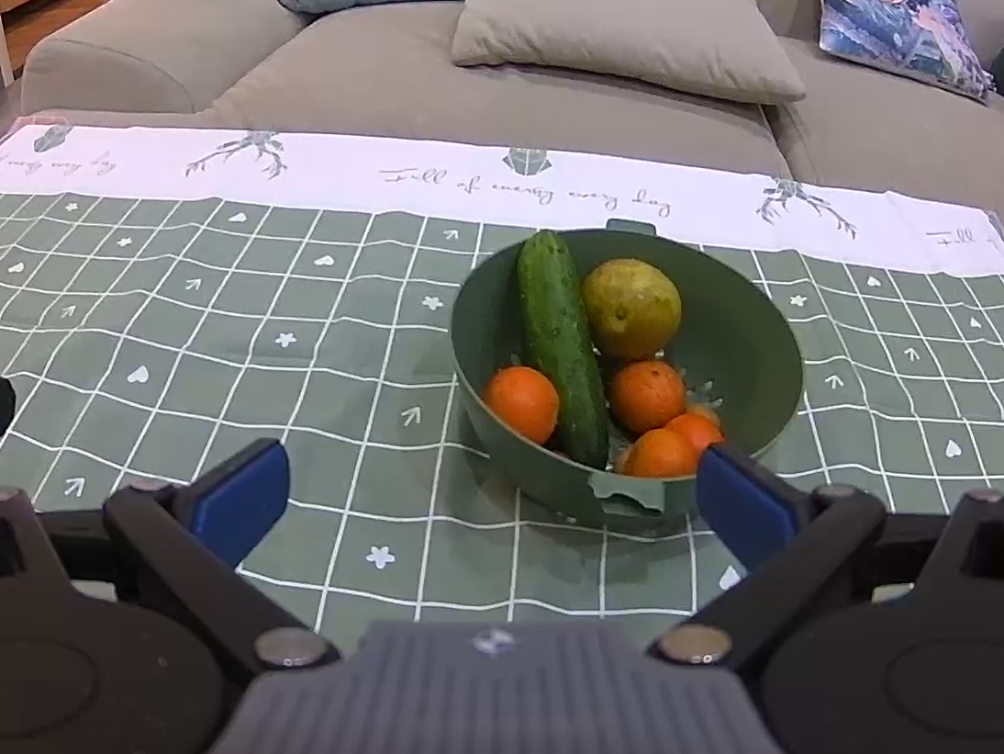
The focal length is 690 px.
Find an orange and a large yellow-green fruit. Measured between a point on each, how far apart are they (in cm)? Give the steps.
Orange: pixel (522, 397), depth: about 34.3 cm
Large yellow-green fruit: pixel (634, 309), depth: about 38.5 cm
Difference in the image plane: about 7.8 cm
Depth difference = 38.5 - 34.3 = 4.2 cm
Distance = sqrt(difference in the image plane^2 + depth difference^2) = sqrt(7.8^2 + 4.2^2) = 8.9 cm
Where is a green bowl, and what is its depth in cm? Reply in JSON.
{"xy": [736, 352], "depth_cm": 40.9}
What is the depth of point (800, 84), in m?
0.773
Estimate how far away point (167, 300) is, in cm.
47.4
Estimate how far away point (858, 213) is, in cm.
64.1
